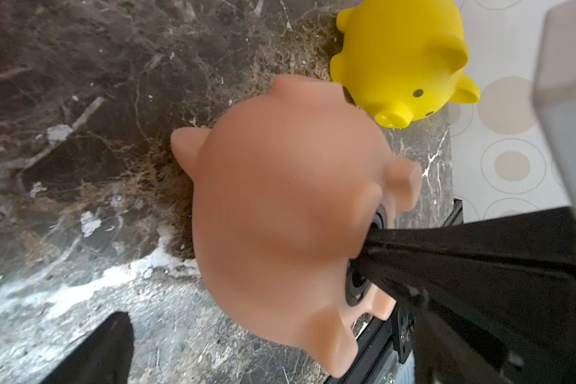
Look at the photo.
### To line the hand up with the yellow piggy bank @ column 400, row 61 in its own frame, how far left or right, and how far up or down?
right: 10.1cm, up: 2.7cm

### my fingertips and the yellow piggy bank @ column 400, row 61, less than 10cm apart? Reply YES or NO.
NO

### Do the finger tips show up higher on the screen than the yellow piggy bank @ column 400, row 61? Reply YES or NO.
NO

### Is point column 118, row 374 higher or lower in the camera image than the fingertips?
lower

